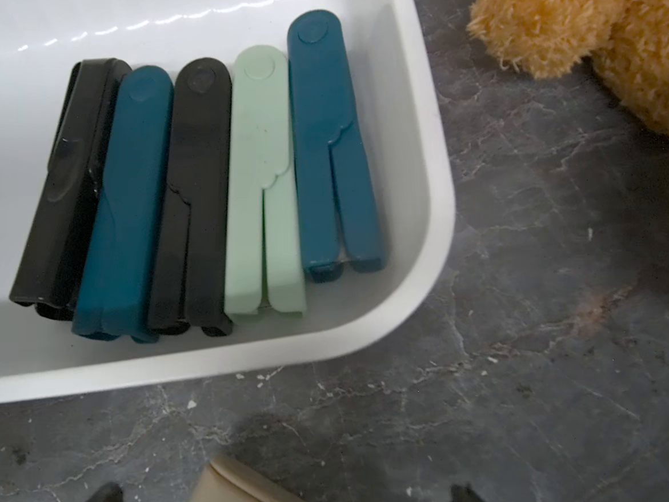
> In terms of distance from the camera, does pixel (440, 321) exceed pixel (155, 371)?
yes
> From this vantage point, how far off is pixel (385, 393)?
approx. 17.9 cm
> Depth check: which is nearer the camera, pixel (181, 54) or pixel (523, 252)?
pixel (523, 252)
> How much distance lies between pixel (155, 371) and pixel (655, 56), point to point?
approx. 23.8 cm
> Tell me the distance from the camera to pixel (195, 67).
approx. 21.0 cm
> Give the 3D distance separating pixel (440, 321) and pixel (195, 67).
approx. 17.9 cm
